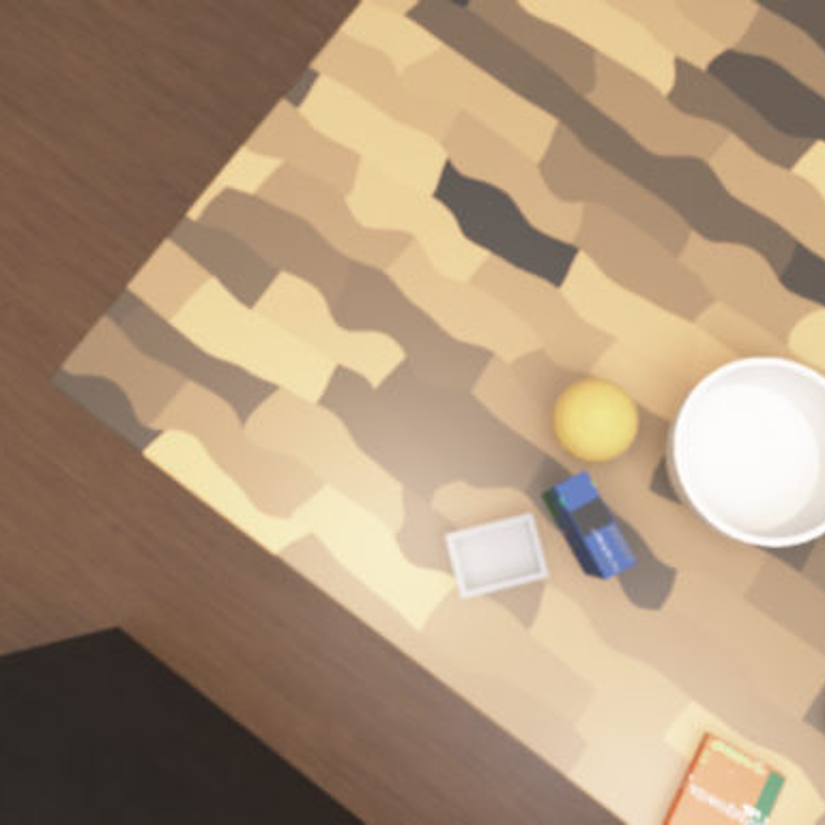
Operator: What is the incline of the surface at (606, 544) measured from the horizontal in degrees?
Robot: 0
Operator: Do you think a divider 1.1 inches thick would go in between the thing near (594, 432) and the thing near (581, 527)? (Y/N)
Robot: N.
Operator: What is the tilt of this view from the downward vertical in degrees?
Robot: 10
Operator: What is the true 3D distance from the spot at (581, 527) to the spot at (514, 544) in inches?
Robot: 3.9
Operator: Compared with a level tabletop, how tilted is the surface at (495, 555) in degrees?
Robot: 0
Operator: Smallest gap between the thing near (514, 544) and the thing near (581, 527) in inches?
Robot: 0.6
